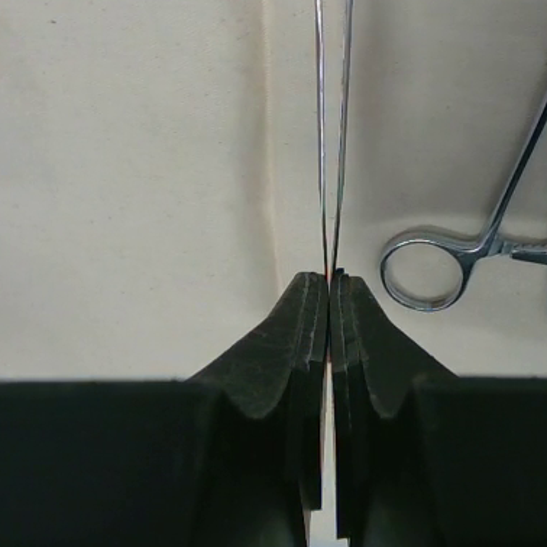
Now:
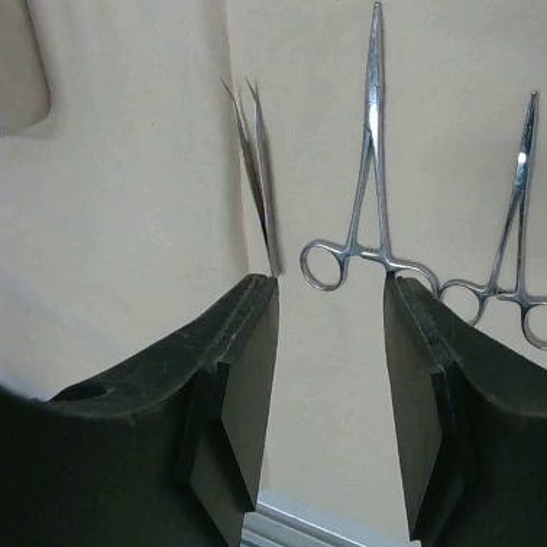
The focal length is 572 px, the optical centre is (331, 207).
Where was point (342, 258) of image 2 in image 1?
[469, 260]
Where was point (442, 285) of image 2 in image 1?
out of view
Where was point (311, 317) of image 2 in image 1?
hidden
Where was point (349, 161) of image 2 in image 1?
[521, 81]
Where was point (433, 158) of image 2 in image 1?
out of view
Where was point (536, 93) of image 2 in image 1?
out of view
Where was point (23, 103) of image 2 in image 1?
out of view
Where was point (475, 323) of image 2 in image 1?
out of view
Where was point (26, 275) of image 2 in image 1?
out of view
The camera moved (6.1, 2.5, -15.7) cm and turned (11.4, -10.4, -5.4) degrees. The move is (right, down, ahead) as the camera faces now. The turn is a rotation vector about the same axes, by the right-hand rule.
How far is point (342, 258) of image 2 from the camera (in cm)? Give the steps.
Match in image 1: (469, 260)
Lens distortion: small
Corrected for the turn = (469, 260) rotated by (-11.4, 10.4, 5.4) degrees = (582, 406)
Disparity in x = 582 - 342 = 240 px
Pixels from centre = 582 - 331 = 251 px
Depth = (focal length * move right - pixels from centre * move ahead) / disparity = (572 * 6.1 - 251 * (-15.7)) / 240 = (3489.2 - (-3940.7)) / 240 = 7429.9 / 240 = 31.0 cm
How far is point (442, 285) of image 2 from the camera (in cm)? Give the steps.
Match in image 1: out of view, so can't triangulate
Depth by eye ≈ 29.0 cm
